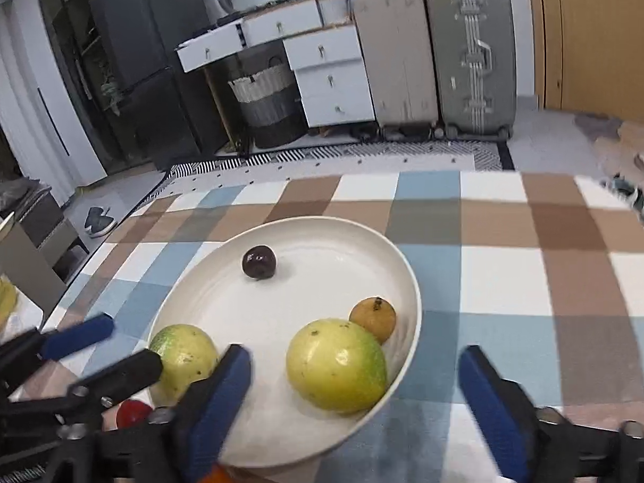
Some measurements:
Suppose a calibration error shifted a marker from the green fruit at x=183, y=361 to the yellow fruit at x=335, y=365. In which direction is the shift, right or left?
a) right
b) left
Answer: a
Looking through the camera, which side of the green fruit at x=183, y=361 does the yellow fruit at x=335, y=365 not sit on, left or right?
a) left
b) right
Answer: a
